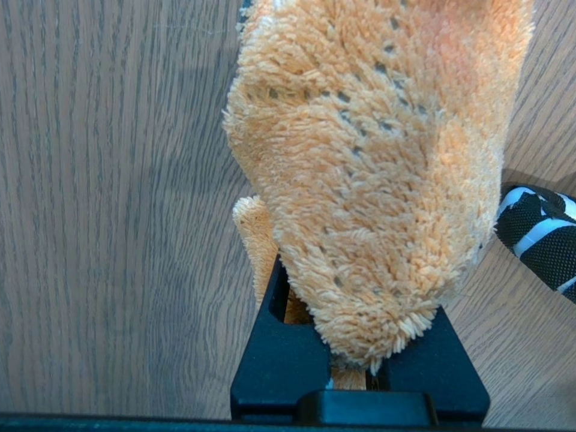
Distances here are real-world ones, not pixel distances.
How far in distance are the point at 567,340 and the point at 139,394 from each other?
404 mm

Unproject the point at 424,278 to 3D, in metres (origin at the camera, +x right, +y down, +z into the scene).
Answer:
(0.027, 0.012, 0.075)

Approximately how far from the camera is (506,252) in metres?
0.281

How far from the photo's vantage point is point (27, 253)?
306mm

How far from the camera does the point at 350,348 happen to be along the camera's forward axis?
76 mm

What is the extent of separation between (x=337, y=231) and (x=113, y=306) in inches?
12.11

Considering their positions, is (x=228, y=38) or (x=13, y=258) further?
(x=13, y=258)

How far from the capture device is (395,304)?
0.075 m

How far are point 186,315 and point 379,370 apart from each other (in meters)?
0.280

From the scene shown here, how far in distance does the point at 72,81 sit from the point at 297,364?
0.236 metres

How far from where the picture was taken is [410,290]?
0.075 metres

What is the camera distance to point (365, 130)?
0.233 ft

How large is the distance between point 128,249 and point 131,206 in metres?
0.040

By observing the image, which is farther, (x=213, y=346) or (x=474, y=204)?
(x=213, y=346)

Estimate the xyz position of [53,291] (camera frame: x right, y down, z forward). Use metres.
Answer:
(-0.192, 0.062, 0.325)

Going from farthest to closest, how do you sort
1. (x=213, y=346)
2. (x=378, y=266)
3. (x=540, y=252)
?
(x=213, y=346)
(x=540, y=252)
(x=378, y=266)

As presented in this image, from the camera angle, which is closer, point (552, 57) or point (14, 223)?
point (552, 57)

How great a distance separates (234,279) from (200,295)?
0.111ft

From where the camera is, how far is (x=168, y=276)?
1.022 ft

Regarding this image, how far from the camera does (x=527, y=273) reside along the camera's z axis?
0.950 feet

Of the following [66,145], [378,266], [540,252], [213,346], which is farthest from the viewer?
[213,346]

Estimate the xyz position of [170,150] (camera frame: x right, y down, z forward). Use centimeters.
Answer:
(-7.7, -4.3, 25.7)

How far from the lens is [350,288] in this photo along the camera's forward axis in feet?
0.251
